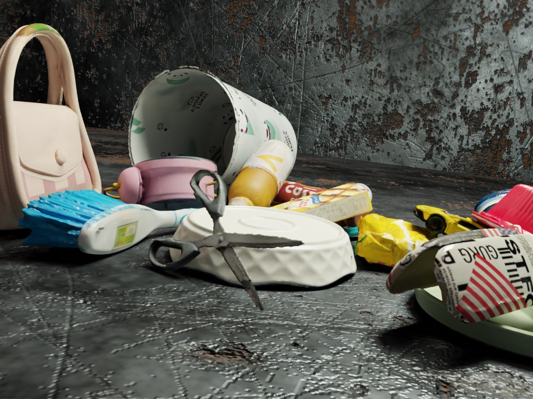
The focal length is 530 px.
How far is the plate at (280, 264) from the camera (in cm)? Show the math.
Edges: (173, 238), (352, 245)
Physical span across the view ≈ 19.8 cm
Span in the image = √((352 − 173)² + (245 − 238)²) = 179 px
Depth = focal length × physical span ÷ span in the image = 530 × 19.8 ÷ 179 = 58.6 cm
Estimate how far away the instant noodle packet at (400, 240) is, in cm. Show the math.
Edges: (358, 219), (434, 237)
Physical span across the view ≈ 9.5 cm
Span in the image = √((434 − 358)² + (237 − 219)²) = 78 px
Depth = focal length × physical span ÷ span in the image = 530 × 9.5 ÷ 78 = 64.6 cm
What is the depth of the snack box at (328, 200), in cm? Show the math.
Edges: (278, 208), (363, 184)
Physical span across the view ≈ 12.3 cm
Span in the image = √((363 − 278)² + (208 − 184)²) = 88 px
Depth = focal length × physical span ÷ span in the image = 530 × 12.3 ÷ 88 = 74.1 cm
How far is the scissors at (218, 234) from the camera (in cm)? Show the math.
Edges: (151, 242), (263, 308)
Physical span across the view ≈ 12.1 cm
Span in the image = √((263 − 151)² + (308 − 242)²) = 130 px
Depth = focal length × physical span ÷ span in the image = 530 × 12.1 ÷ 130 = 49.3 cm
